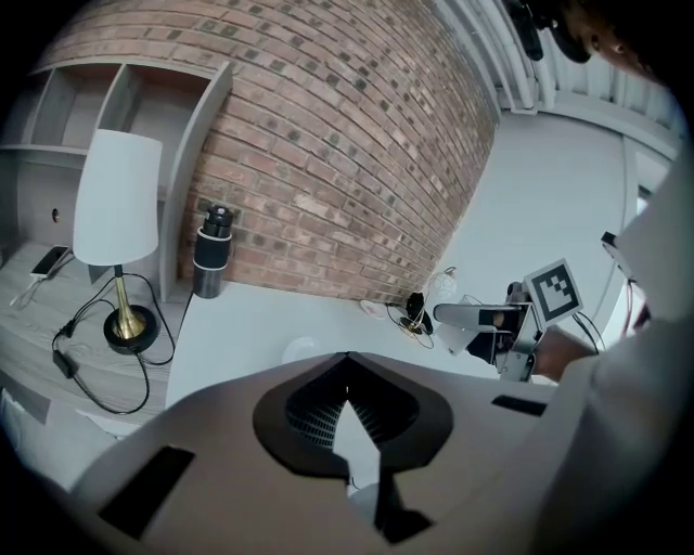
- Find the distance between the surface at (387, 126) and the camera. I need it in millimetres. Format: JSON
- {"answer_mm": 485}
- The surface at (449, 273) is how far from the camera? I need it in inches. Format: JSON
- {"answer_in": 27.2}
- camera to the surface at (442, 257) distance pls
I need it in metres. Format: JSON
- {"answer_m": 1.108}
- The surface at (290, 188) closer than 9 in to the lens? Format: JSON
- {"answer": false}
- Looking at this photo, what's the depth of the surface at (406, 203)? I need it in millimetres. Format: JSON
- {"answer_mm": 709}
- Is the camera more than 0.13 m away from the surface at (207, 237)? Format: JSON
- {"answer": true}
